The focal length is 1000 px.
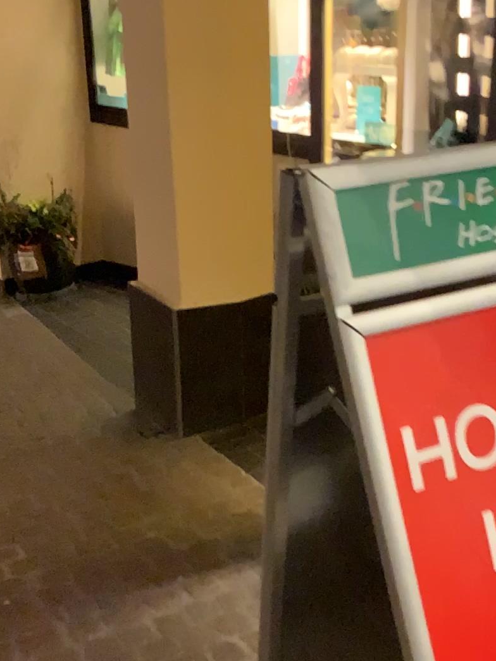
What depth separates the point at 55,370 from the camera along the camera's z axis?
4752mm

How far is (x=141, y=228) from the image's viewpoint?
11.8ft

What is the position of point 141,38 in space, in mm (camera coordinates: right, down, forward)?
(-347, -948, 3380)

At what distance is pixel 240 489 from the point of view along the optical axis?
3279mm

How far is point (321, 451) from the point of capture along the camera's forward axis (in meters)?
2.59

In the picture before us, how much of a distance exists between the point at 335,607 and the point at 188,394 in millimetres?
1567

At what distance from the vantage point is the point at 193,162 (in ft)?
11.4

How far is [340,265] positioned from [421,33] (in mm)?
1059

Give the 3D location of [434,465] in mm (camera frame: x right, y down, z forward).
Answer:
(252, 182, 1337)

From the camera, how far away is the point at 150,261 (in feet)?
11.7

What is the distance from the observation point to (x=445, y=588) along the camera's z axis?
1.33 metres

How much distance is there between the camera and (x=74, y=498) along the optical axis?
3309 mm

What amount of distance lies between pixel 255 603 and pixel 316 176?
4.87 feet

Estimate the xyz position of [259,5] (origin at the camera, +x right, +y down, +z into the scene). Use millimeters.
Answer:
(42, -1092, 3487)

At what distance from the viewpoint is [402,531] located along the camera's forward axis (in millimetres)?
1300
